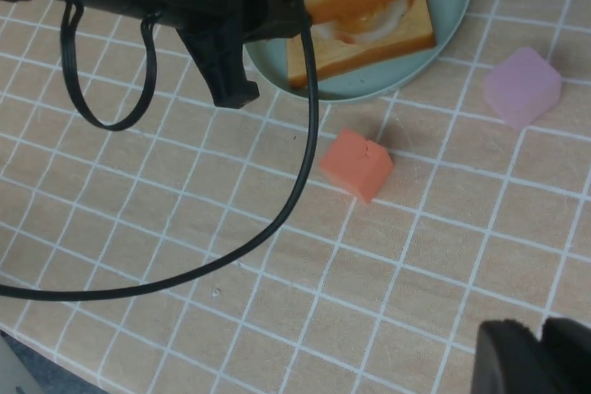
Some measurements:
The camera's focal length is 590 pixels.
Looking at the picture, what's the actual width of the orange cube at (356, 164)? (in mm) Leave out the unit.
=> 47
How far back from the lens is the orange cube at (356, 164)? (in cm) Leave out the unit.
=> 41.0
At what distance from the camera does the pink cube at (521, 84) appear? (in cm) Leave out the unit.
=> 38.6
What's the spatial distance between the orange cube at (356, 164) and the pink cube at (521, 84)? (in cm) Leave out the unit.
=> 11.8
